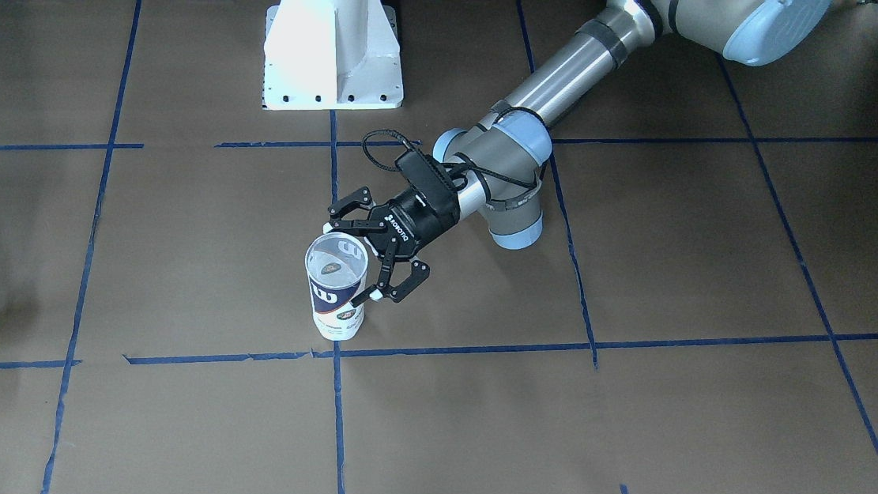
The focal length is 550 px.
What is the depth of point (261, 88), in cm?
103.1
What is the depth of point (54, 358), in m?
0.814
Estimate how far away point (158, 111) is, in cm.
100.9
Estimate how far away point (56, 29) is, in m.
1.077
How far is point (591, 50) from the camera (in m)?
0.786
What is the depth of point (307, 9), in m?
0.921
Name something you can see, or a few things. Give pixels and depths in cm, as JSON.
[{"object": "white pedestal column base", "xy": [319, 54], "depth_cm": 99.8}]
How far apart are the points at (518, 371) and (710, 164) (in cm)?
57.3
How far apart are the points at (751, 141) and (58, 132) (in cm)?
129.2
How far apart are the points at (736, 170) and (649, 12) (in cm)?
42.1
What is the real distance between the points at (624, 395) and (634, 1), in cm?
57.0
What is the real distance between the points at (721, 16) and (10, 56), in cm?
120.0
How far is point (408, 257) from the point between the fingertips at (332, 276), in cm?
9.8
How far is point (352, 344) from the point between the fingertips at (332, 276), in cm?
18.4
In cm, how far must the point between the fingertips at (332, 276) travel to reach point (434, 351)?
24.1
